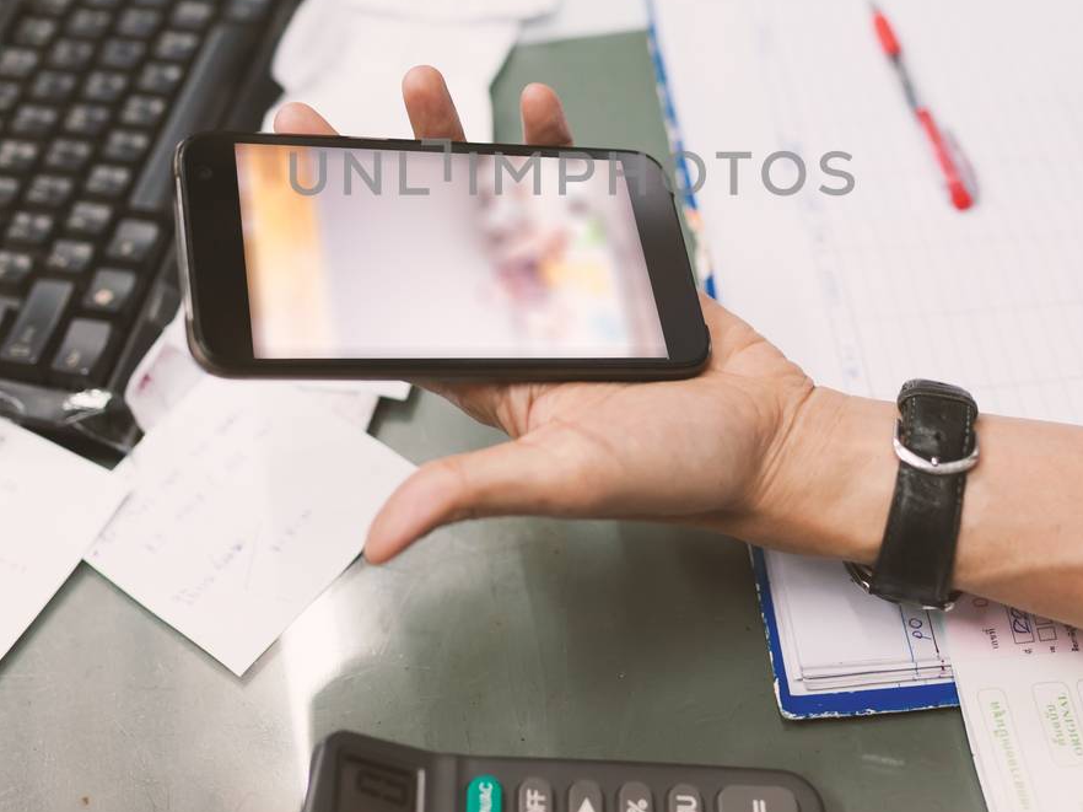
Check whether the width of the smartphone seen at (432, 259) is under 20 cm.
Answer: Yes
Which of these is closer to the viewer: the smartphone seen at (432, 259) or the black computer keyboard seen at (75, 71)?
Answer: The smartphone
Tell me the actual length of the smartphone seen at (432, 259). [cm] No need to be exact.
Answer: 15 cm
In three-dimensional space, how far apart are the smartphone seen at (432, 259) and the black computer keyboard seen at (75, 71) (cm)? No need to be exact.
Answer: 18 cm
